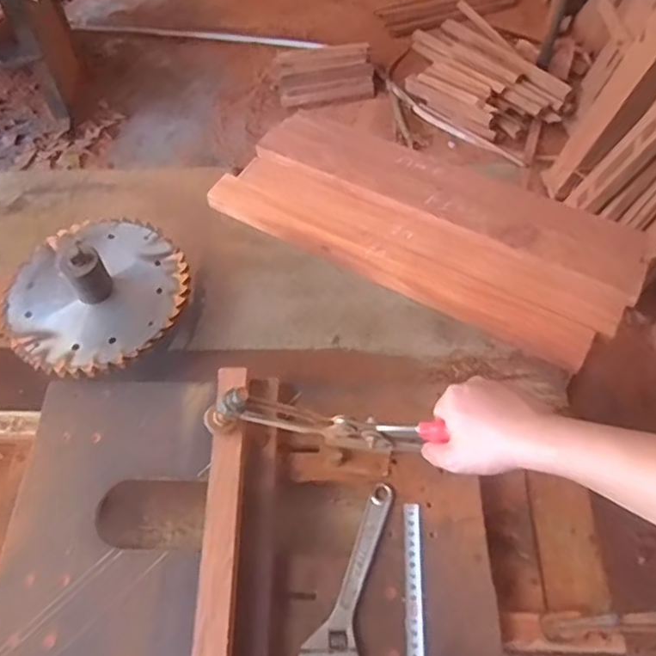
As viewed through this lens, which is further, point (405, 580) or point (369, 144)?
point (369, 144)

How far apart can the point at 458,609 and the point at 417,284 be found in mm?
406

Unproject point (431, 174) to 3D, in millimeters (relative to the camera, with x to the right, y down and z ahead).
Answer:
(155, -233, 944)

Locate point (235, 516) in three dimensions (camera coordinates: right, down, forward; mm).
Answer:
(-93, 185, 629)

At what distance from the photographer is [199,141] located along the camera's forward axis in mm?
2262

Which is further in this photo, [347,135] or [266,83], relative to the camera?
[266,83]

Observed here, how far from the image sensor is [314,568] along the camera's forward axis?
0.661 metres

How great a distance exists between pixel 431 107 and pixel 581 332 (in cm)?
165.4

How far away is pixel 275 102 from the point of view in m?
2.423

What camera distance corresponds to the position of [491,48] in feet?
7.594

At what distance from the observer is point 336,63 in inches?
91.23

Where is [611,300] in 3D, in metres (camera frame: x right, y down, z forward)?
(0.363, -0.037, 0.827)

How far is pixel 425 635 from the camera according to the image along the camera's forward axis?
2.033 ft

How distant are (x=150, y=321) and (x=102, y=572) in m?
0.289

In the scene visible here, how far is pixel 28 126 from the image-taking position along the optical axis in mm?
2363

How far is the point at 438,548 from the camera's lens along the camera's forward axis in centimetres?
66.0

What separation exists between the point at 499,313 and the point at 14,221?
755 millimetres

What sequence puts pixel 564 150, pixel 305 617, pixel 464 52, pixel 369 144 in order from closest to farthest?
pixel 305 617 < pixel 369 144 < pixel 564 150 < pixel 464 52

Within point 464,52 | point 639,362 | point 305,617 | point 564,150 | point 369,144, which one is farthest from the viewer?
point 464,52

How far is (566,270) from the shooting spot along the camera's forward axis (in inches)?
33.05

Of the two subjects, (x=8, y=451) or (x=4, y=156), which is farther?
(x=4, y=156)

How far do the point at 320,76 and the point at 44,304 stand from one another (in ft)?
5.989

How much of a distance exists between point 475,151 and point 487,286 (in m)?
1.511
